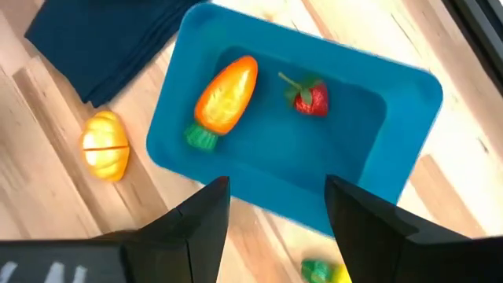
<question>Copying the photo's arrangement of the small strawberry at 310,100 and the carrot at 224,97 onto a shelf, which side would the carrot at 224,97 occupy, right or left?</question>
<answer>Left.</answer>
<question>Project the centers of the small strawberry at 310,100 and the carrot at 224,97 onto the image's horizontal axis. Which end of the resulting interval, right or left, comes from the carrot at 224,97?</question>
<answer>Left.</answer>
